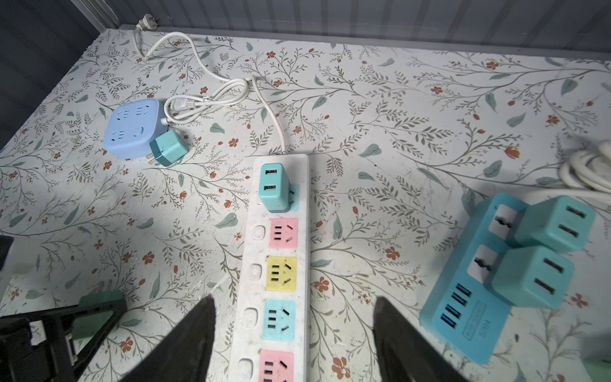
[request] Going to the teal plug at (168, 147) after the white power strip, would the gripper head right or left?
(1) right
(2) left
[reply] 2
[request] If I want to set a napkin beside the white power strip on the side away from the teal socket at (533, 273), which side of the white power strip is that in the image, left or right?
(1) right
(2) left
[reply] 2
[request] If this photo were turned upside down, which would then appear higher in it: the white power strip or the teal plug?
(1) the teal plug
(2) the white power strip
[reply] 2
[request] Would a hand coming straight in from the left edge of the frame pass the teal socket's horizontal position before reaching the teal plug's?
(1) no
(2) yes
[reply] 1
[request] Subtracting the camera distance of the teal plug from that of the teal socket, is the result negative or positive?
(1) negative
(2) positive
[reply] 1
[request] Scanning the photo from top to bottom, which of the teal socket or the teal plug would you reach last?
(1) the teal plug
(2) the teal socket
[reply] 2
